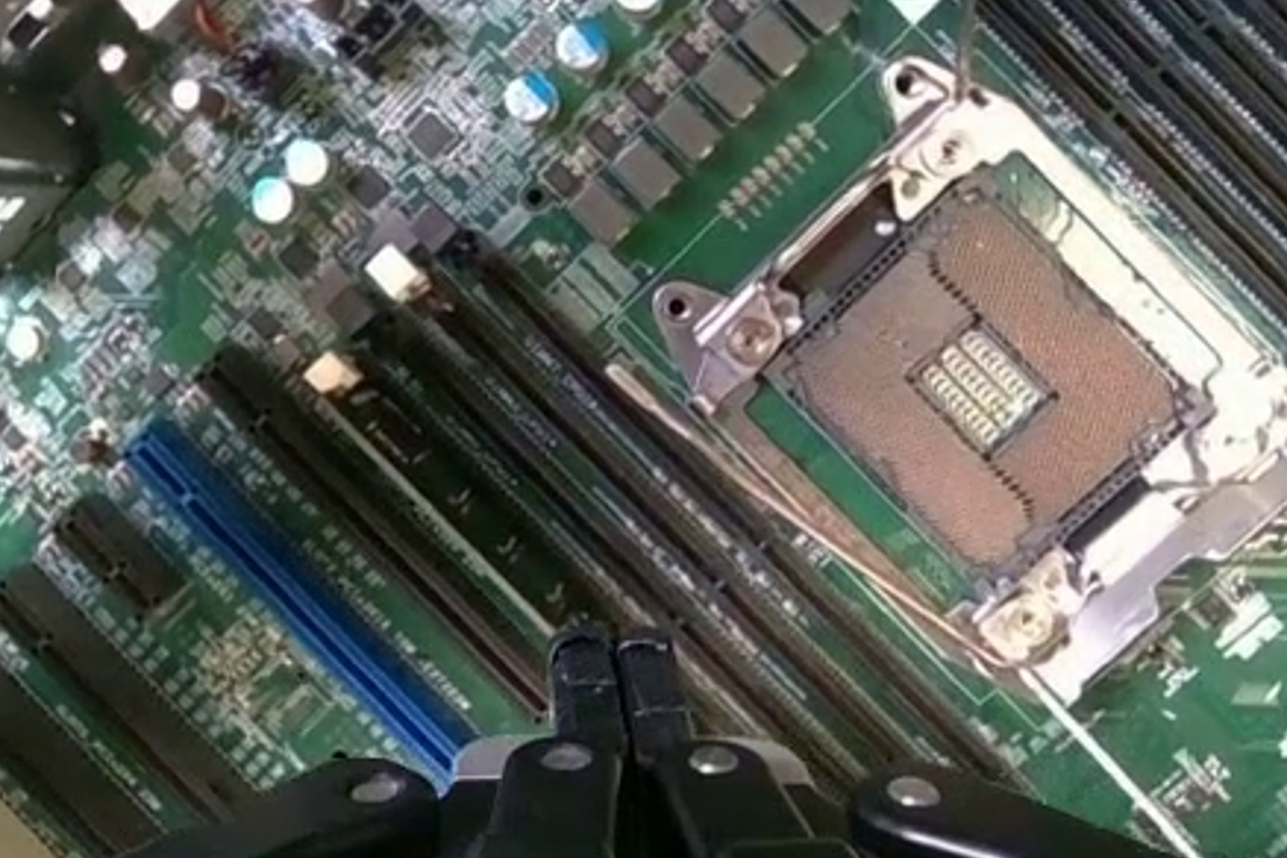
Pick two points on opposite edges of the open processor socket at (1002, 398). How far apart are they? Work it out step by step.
Physical span ≈ 8.4 cm
Endpoints: (820, 216), (1173, 569)
Span in pixels = √((1173 - 820)² + (569 - 216)²) = 499 px
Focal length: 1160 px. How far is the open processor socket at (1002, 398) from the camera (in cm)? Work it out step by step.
Depth = focal length × physical span / span in pixels = 1160 × 8.4 / 499 = 19.5 cm
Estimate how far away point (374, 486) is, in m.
0.216
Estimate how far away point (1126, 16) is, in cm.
19.4
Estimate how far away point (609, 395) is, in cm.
20.6
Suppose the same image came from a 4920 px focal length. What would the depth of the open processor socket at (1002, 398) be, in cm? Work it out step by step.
Depth = focal length × physical span / span in pixels = 4920 × 8.4 / 499 = 82.8 cm
